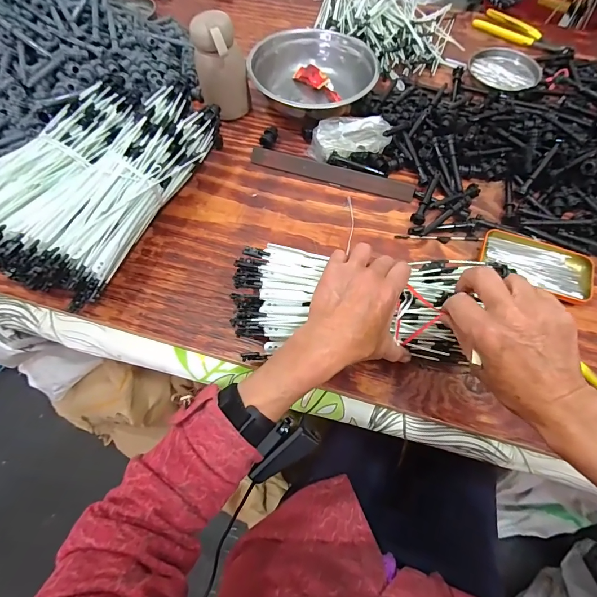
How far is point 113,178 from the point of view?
0.475m

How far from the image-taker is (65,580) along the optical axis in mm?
252

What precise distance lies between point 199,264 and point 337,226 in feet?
0.684

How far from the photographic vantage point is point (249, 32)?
2.657 feet

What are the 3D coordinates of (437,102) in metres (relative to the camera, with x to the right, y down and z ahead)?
(0.260, -0.362, 0.660)

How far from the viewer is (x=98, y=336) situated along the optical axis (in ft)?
1.671

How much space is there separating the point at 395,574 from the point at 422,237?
1.401ft

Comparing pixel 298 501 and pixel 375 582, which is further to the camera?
pixel 298 501

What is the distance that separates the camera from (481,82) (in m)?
0.710

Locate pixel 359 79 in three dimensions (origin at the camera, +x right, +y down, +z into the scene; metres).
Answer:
(0.115, -0.402, 0.663)

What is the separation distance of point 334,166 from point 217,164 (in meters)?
0.196

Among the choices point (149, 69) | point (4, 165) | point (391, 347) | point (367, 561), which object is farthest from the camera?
point (149, 69)

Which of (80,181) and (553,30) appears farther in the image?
(553,30)

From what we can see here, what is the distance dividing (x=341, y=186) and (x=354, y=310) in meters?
0.312

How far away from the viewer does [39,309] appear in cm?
52.8

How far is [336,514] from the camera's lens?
52.5 cm

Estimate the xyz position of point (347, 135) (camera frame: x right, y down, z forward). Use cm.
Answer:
(8.3, -26.9, 59.7)

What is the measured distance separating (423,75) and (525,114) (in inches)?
8.16

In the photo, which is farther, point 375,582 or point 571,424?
point 375,582

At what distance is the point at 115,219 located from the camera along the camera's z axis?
466mm

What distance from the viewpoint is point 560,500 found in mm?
818

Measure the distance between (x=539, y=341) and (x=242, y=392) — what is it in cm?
24.8

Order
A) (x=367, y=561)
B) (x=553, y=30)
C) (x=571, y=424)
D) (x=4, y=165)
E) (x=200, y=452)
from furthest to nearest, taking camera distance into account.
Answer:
(x=553, y=30)
(x=4, y=165)
(x=367, y=561)
(x=200, y=452)
(x=571, y=424)
